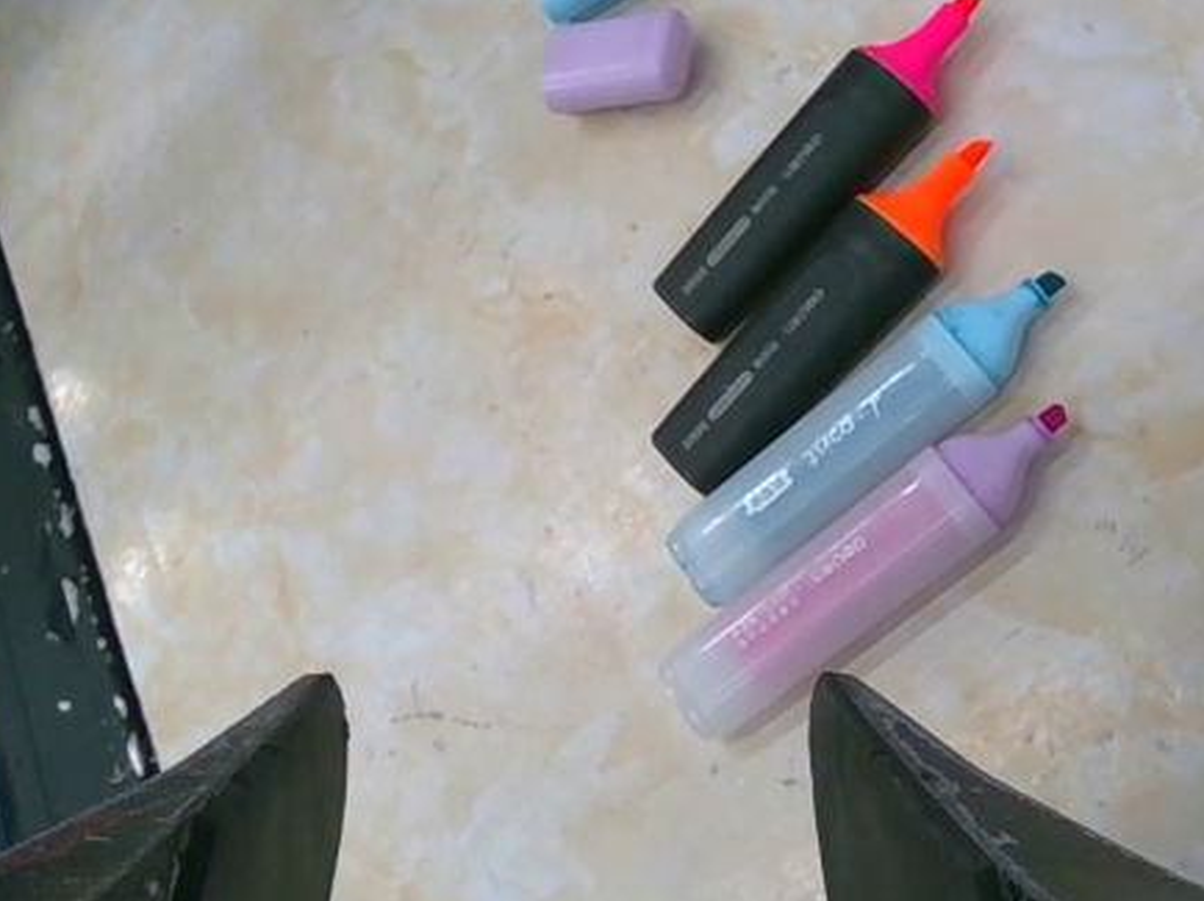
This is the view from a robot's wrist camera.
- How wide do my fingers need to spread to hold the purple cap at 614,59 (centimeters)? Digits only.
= 2.3
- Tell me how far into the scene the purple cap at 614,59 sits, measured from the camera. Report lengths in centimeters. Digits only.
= 31.3
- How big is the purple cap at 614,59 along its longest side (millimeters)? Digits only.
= 40
